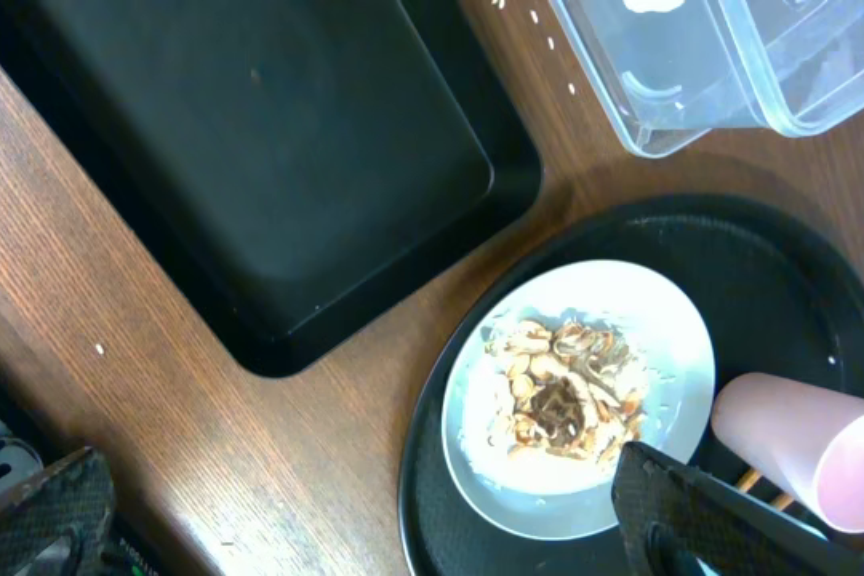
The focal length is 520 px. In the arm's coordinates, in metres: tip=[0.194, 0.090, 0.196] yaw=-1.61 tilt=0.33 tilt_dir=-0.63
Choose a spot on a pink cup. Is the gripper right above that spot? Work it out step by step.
Pink cup: at (794, 426)
Going straight down, the gripper lands at: (299, 280)
Offset right in the picture ≈ 0.286 m
Offset up in the picture ≈ -0.083 m
Picture right, in the arm's axes = (cos(yaw), sin(yaw)) = (cos(-1.61), sin(-1.61)) = (-0.039, -0.999)
Picture up, in the arm's axes = (-sin(yaw), cos(yaw)) = (0.999, -0.039)
Move = offset right × picture right + offset up × picture up = 0.286 × (-0.039, -0.999) + (-0.083) × (0.999, -0.039) = (-0.094, -0.282) m
Target = tip + move = (0.194, 0.090) + (-0.094, -0.282) = (0.100, -0.192) m
Distance to move = √((-0.094)² + (-0.282)²) = 0.297 m
Lined up (within 0.02 m)? 0.297 ≥ 0.02, so no
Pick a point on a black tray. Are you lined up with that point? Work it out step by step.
Black tray: at (293, 135)
Going straight down, the gripper lands at: (299, 280)
Offset right in the picture ≈ -0.003 m
Offset up in the picture ≈ 0.081 m
Picture right, in the arm's axes = (cos(yaw), sin(yaw)) = (cos(-1.61), sin(-1.61)) = (-0.039, -0.999)
Picture up, in the arm's axes = (-sin(yaw), cos(yaw)) = (0.999, -0.039)
Move = offset right × picture right + offset up × picture up = -0.003 × (-0.039, -0.999) + 0.081 × (0.999, -0.039) = (0.081, 0.000) m
Target = tip + move = (0.194, 0.090) + (0.081, 0.000) = (0.275, 0.090) m
Distance to move = √(0.081² + 0.000²) = 0.081 m
Lined up (within 0.02 m)? 0.081 ≥ 0.02, so no
